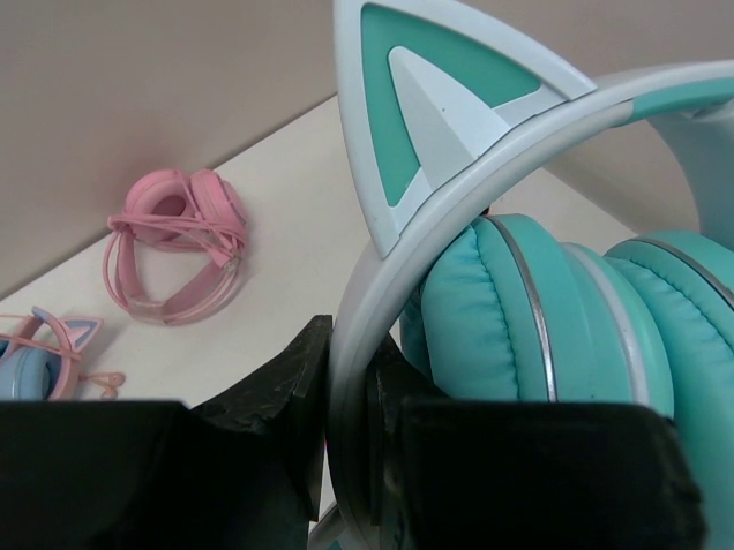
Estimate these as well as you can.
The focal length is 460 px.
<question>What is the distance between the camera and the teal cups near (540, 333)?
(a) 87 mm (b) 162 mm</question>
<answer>(a)</answer>
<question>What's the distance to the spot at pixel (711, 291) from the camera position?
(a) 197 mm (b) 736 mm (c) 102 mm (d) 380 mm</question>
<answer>(c)</answer>
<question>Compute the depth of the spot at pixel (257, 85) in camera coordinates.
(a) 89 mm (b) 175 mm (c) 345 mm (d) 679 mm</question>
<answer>(d)</answer>
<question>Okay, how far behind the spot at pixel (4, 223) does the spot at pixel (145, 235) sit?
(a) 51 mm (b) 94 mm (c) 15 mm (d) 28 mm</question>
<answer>(b)</answer>
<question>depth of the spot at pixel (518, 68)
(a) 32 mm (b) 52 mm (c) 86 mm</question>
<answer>(c)</answer>
